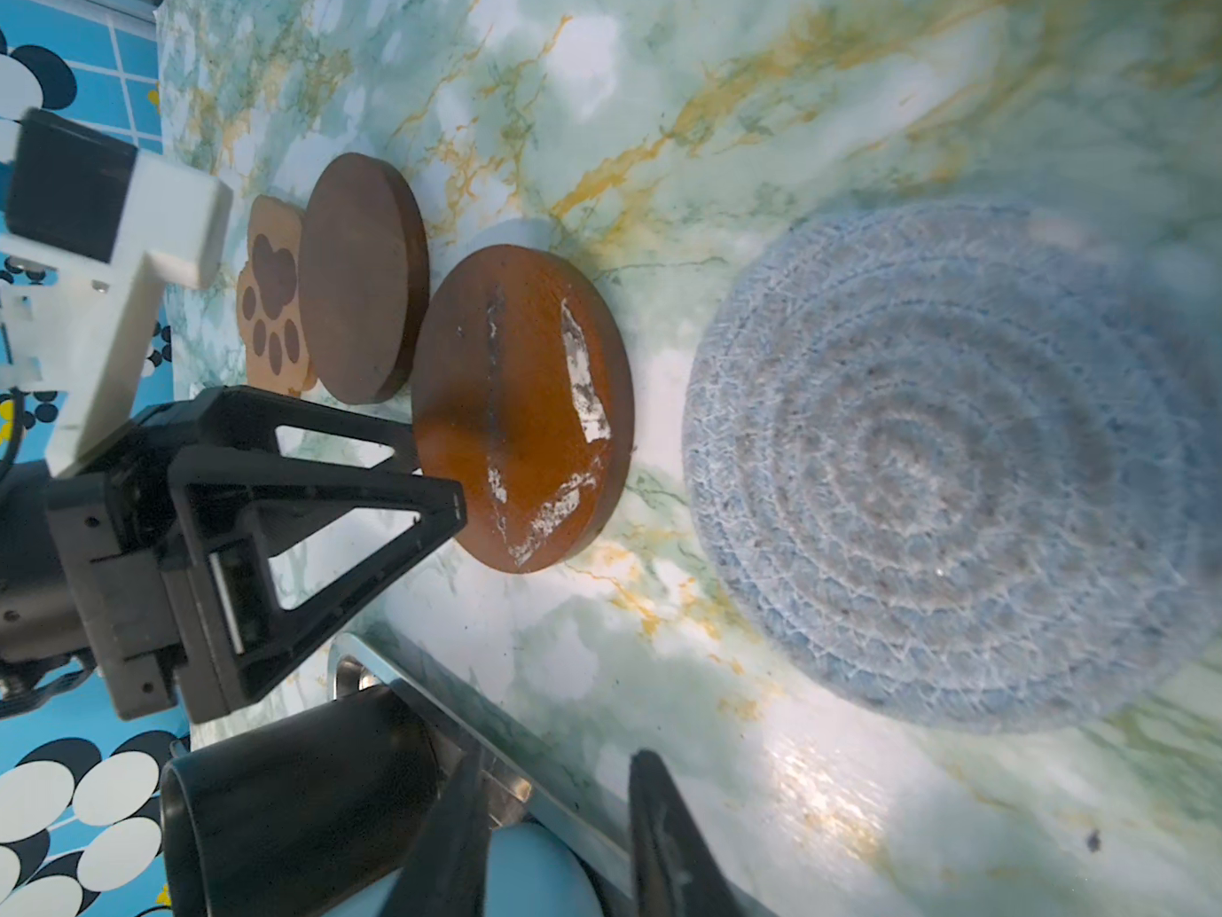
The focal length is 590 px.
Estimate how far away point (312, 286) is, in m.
0.310
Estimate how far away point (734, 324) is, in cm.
15.1
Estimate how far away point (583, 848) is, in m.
0.200
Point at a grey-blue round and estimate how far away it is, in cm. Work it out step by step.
Pixel: (976, 440)
Edge pixels: (965, 729), (986, 205)
Apparent size = sqrt((986 - 965)^2 + (729 - 205)^2) = 524 px
Real size ≈ 9.9 cm
Distance = focal length * real size / apparent size = 590 * 9.9 / 524 = 11.1 cm
